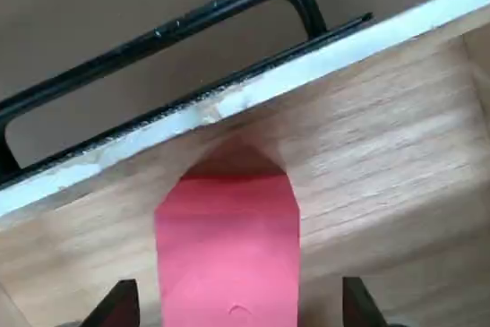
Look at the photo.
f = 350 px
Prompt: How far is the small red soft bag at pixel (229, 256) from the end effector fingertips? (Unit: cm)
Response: 2.2 cm

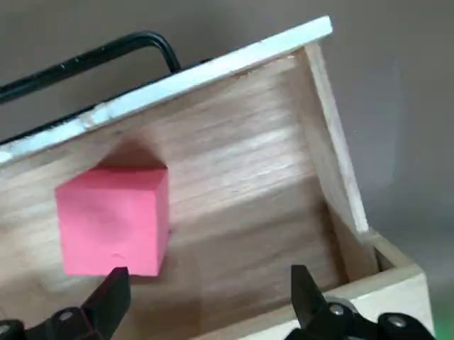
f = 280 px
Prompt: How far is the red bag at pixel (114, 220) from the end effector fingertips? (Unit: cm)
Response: 6.5 cm

